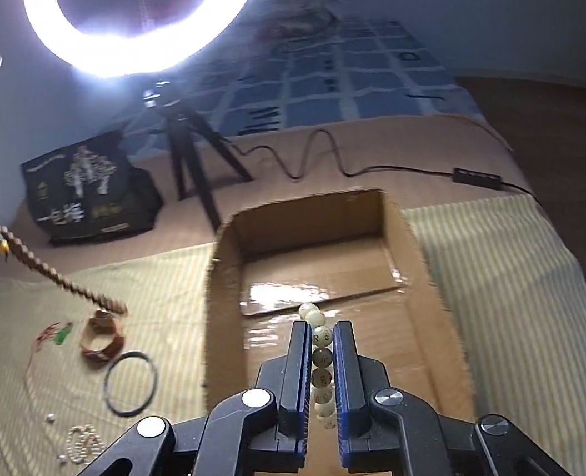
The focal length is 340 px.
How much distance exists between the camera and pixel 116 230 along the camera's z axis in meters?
0.459

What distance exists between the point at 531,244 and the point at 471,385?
21.6 cm

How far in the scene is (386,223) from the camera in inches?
13.21

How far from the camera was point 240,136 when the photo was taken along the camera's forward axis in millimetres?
611

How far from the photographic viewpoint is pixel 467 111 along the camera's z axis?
1.818 ft

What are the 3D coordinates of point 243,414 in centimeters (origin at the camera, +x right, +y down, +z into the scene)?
(-1.2, 3.9, 6.9)

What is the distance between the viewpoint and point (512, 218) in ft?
1.118

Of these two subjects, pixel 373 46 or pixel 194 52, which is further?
pixel 373 46

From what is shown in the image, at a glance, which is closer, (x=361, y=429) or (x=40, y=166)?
(x=361, y=429)

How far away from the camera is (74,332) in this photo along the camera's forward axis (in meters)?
0.355

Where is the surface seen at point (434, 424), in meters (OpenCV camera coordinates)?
(0.030, 0.040, 0.061)

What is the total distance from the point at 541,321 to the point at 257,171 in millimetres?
426

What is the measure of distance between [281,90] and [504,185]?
1.838 ft

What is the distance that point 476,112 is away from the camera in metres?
0.548

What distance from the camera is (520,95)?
123.2cm

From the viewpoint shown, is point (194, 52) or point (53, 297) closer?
point (194, 52)

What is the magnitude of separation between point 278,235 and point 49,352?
334 mm

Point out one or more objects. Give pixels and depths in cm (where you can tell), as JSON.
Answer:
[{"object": "white pearl bracelet", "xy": [82, 444]}, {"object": "black printed bag", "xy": [90, 191], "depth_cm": 43.0}, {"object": "pale bead bracelet", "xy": [321, 358]}, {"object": "tripod", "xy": [196, 164], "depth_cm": 39.5}, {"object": "brown wooden bangle", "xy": [103, 344]}, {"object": "open cardboard box", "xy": [401, 230], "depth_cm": 30.0}]
